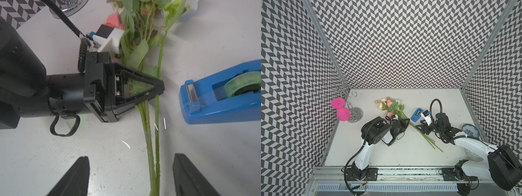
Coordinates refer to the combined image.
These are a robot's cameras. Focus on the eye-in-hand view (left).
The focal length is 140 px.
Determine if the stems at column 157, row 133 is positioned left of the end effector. no
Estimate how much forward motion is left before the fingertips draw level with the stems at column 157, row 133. Along where the gripper points, the separation between its tips and the stems at column 157, row 133 is 8.6 centimeters.
